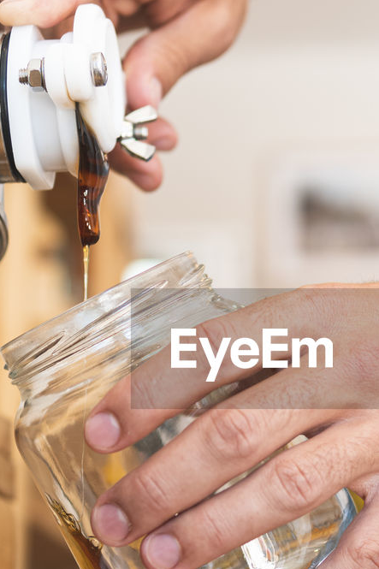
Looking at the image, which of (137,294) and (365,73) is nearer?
(137,294)

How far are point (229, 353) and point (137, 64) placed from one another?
292mm

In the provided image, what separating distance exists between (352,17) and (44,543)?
242cm

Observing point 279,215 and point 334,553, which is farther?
point 279,215

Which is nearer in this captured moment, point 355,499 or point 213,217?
point 355,499

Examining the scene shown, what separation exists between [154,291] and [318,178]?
326 centimetres

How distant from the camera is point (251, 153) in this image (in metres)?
3.71

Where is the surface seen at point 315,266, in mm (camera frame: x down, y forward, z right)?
(-61, 3560, 432)

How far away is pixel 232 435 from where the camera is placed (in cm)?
38

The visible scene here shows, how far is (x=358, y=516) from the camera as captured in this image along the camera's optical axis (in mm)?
415

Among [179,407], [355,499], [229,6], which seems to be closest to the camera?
[179,407]

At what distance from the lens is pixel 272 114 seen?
3755 mm

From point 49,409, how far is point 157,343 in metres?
0.05

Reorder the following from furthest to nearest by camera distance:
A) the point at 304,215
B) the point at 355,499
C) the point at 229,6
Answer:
the point at 304,215 → the point at 229,6 → the point at 355,499

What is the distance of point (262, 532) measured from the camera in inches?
15.2

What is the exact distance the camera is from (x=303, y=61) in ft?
12.4

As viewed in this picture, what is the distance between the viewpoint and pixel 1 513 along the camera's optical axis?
57 centimetres

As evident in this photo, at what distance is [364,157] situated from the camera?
3643 millimetres

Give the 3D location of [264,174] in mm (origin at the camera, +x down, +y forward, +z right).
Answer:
(-387, 3675, 266)

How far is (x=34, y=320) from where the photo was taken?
61.1 inches

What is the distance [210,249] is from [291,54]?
0.81 m

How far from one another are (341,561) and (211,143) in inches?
133

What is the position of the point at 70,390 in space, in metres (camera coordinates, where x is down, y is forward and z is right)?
(0.04, 0.43, -0.05)
